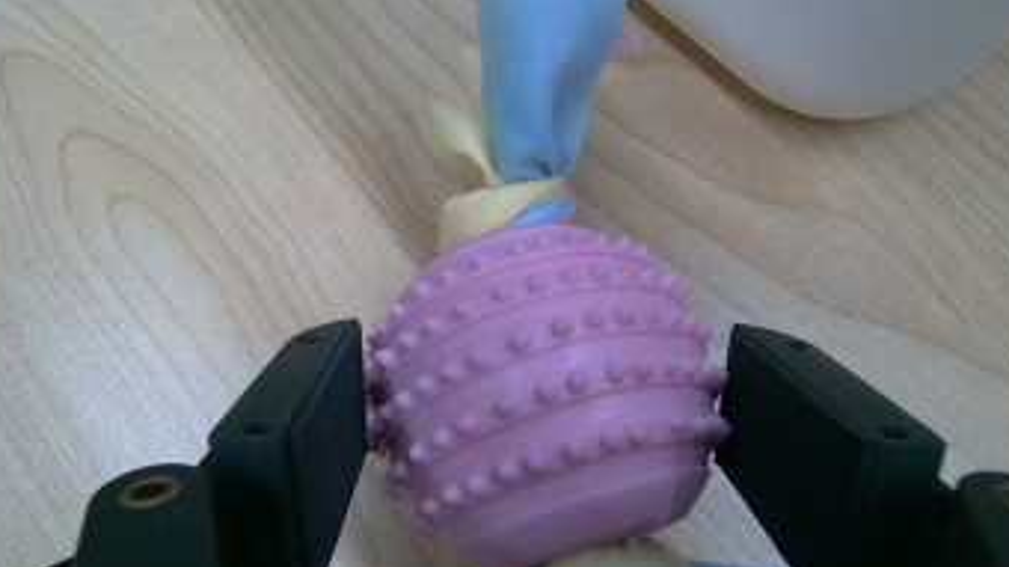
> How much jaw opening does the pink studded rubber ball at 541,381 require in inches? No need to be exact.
2 inches
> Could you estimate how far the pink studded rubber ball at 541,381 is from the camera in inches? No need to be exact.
3 inches
